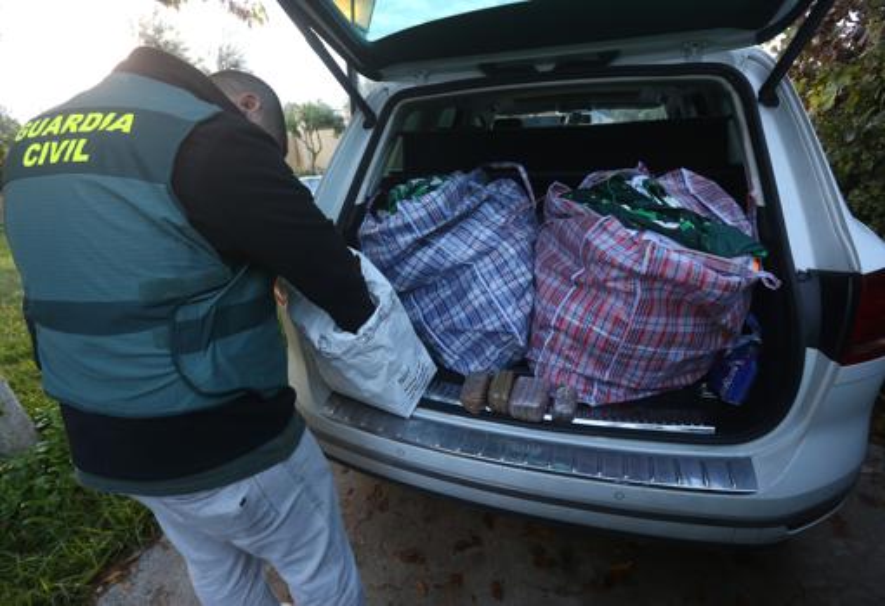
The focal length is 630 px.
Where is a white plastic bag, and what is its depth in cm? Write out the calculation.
Position in the image: (370, 349)
Endpoints: (290, 287), (420, 396)
Apparent span = sqrt((420 - 290)**2 + (396 - 287)**2) = 170 px
Physical span ~ 38.1 cm
Distance = focal length * physical span / apparent span = 630 * 38.1 / 170 = 141.2 cm
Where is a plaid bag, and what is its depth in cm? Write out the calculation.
Position in the image: (634, 297)
Endpoints: (531, 341), (750, 257)
Apparent span = sqrt((750 - 531)**2 + (341 - 257)**2) = 235 px
Physical span ~ 55.6 cm
Distance = focal length * physical span / apparent span = 630 * 55.6 / 235 = 149.1 cm
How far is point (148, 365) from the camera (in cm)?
105.8
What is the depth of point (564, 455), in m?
1.357
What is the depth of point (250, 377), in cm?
114.9
